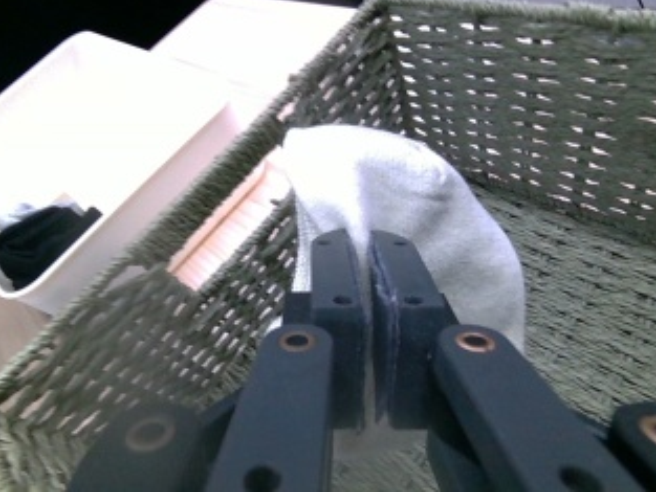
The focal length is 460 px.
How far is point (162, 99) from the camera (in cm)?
42.8
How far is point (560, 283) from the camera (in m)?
0.230
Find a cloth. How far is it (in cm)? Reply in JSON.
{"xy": [36, 239], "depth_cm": 27.5}
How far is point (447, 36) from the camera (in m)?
0.221
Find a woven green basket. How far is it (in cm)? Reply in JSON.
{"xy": [587, 105], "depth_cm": 19.8}
